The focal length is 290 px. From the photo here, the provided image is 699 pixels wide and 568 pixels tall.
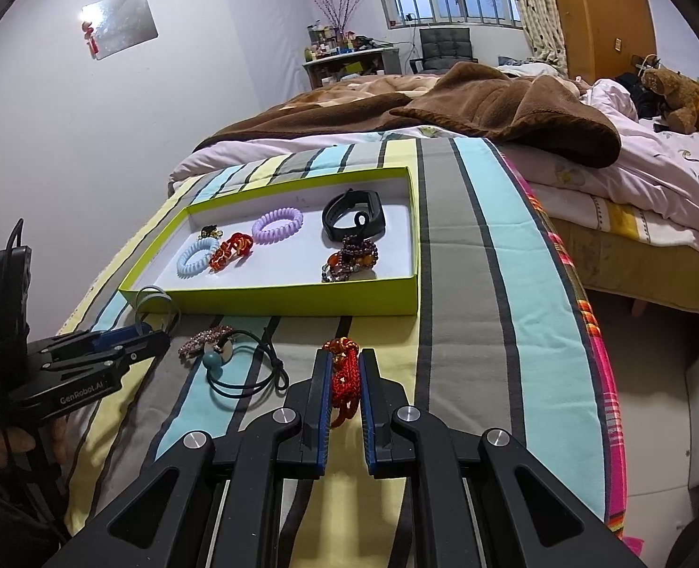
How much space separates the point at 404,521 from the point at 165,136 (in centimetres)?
169.6

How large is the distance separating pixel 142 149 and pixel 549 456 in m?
1.665

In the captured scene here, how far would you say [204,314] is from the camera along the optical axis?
219 mm

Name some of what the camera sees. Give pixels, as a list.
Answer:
- red braided cord bracelet [345,375]

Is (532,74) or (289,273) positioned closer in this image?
(289,273)

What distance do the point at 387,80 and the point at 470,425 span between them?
1.314 meters

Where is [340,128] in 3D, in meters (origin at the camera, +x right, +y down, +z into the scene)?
(-0.022, -0.410, 0.687)

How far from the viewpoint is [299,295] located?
0.588 feet

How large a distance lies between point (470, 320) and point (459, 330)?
1.1 centimetres

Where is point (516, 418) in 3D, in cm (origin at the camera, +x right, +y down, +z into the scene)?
(8.5, 6.7, 11.7)

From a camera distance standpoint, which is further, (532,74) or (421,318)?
(532,74)

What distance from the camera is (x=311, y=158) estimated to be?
407 mm

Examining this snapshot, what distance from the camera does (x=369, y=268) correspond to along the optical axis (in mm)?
209

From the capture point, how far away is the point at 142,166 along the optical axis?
1.089 m

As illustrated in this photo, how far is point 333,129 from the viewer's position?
687 mm

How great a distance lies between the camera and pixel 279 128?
71.9cm

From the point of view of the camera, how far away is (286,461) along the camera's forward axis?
2.41 inches

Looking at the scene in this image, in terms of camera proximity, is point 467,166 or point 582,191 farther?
point 582,191
